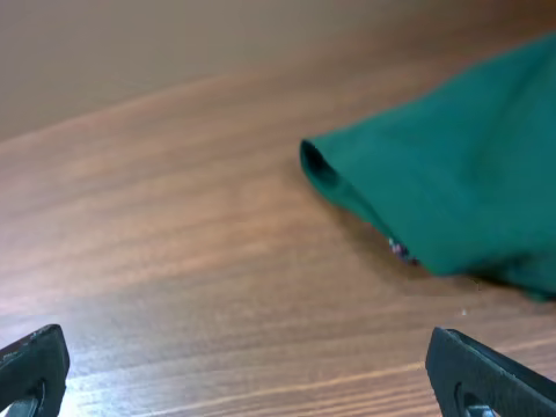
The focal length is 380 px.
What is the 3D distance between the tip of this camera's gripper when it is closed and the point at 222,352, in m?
0.204

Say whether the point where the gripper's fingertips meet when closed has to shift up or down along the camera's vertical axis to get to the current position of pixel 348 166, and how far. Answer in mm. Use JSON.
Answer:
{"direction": "up", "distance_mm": 71}

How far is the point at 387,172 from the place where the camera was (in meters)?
0.312

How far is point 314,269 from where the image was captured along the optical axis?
0.315m

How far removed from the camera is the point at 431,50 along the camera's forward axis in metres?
0.509

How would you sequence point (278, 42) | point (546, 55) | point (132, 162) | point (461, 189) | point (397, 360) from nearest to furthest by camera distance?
point (397, 360) → point (461, 189) → point (546, 55) → point (132, 162) → point (278, 42)

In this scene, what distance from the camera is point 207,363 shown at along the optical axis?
0.912 feet

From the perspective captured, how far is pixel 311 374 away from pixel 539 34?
1.631 ft

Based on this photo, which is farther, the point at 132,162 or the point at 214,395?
the point at 132,162

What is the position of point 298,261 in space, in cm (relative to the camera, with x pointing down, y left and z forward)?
(4.5, -1.7, 32.4)

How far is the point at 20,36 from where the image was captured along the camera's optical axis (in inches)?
20.60

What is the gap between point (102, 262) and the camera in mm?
373

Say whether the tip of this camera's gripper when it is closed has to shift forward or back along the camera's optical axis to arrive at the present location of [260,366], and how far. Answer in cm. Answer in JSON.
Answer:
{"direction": "forward", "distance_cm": 17.4}

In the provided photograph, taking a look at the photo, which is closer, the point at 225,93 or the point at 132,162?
the point at 132,162

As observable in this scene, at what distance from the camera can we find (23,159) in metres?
0.565

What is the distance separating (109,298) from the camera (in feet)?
1.113

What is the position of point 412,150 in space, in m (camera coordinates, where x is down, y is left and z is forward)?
(-0.048, -0.110, 0.314)

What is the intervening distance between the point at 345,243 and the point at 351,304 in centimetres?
5.7

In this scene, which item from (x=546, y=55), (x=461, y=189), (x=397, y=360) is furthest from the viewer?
(x=546, y=55)

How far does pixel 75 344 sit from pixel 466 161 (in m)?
0.353

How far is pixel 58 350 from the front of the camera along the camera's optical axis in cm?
8.7

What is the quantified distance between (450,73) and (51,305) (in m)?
0.511

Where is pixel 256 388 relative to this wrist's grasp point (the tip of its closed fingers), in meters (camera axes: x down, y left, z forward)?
(0.090, 0.009, 0.164)

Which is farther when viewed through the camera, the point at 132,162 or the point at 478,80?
the point at 132,162

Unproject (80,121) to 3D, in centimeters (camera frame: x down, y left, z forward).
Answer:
(-14.7, 33.3, 61.1)

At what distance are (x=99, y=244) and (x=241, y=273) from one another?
0.570 ft

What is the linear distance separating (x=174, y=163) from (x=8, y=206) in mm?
241
